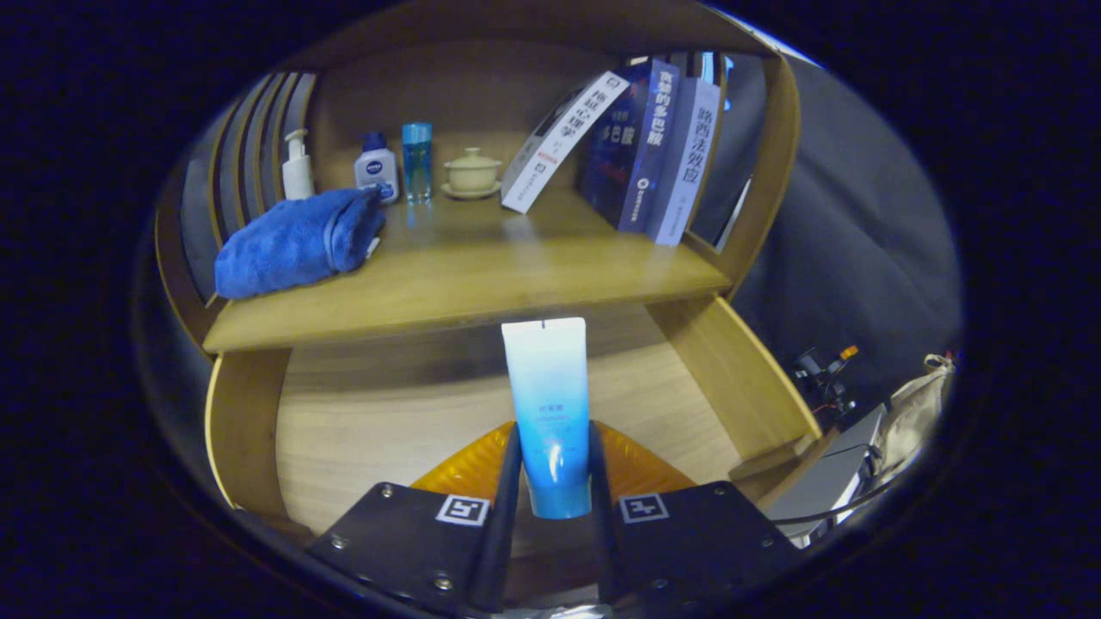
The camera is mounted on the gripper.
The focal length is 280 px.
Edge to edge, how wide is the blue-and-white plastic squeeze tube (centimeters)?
3 cm.
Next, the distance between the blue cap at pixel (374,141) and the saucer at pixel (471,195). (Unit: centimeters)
18 cm.
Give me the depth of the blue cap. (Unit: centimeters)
24 cm.
